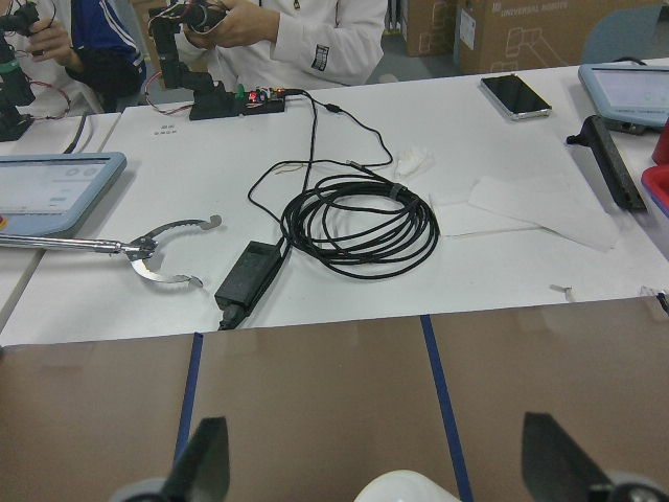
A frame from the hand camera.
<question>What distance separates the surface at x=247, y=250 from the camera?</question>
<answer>Around 66.4 centimetres.</answer>
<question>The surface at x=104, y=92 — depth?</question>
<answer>Around 123.2 centimetres.</answer>
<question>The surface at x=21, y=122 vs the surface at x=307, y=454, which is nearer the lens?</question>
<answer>The surface at x=307, y=454.</answer>
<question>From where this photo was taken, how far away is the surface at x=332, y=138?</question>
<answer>Around 90.5 centimetres.</answer>
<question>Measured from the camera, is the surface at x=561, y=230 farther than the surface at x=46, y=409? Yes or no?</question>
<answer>Yes.</answer>
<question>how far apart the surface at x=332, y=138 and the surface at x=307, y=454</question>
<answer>Around 62.3 centimetres.</answer>
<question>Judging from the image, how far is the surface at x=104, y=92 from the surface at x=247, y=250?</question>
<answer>Around 83.9 centimetres.</answer>
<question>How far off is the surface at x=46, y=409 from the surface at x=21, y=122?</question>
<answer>Around 80.2 centimetres.</answer>
